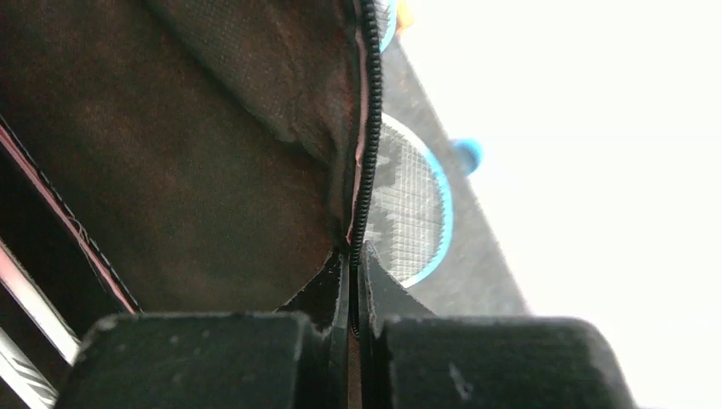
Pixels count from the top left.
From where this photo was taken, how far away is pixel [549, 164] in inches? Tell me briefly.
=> 18.3 inches.
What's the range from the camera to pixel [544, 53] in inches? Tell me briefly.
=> 16.0 inches from the camera.
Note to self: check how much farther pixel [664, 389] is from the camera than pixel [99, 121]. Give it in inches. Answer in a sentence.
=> Pixel [664, 389] is 13.6 inches farther back.
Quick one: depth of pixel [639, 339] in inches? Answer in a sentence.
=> The depth is 20.0 inches.
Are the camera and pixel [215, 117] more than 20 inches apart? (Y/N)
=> N
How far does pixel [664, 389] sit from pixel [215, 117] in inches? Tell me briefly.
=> Close to 27.0 inches.
